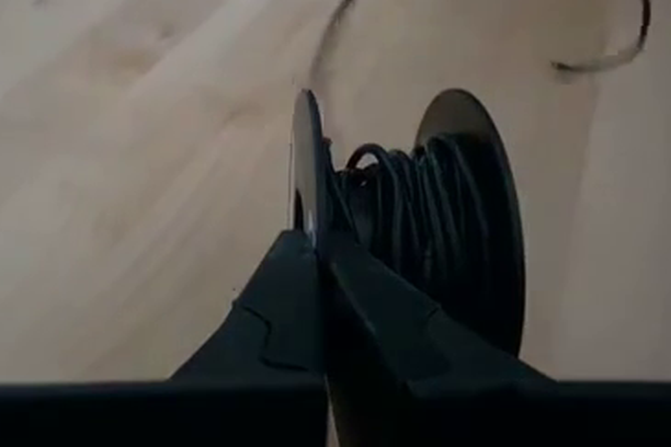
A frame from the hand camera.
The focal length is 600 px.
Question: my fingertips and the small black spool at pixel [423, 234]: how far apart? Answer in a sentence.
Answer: The small black spool at pixel [423, 234] lies roughly 3.0 centimetres from the fingertips.

